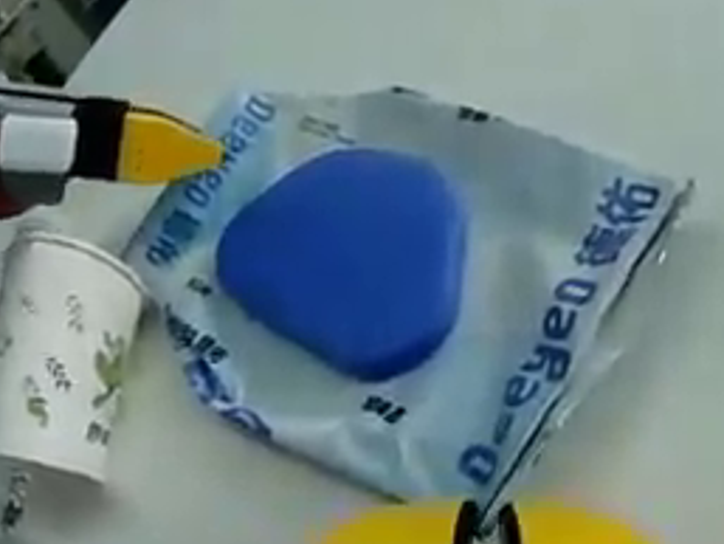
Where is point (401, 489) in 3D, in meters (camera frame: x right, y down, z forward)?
(0.008, 0.055, 0.143)

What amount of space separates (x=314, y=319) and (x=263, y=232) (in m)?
0.052

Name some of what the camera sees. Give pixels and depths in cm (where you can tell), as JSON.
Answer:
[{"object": "paper cup", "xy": [66, 353], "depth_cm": 19.5}, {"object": "clear plastic bag", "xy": [550, 294]}]

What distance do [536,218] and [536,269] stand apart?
1.7 cm

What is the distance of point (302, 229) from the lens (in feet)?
0.688

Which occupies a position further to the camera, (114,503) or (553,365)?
(114,503)

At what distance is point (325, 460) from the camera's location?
160 mm

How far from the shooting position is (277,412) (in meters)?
0.177

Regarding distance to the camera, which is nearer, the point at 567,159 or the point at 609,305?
the point at 609,305

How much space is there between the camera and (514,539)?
0.090 metres

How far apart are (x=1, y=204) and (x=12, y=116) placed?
0.037m

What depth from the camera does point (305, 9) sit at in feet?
1.200

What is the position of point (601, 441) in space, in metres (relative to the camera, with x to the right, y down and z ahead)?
(0.055, 0.041, 0.128)

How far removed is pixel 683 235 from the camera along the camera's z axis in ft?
0.473

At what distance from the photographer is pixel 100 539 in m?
0.198

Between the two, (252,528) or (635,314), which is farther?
(252,528)

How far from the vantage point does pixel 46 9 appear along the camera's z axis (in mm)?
3381

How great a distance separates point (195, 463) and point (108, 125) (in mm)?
129
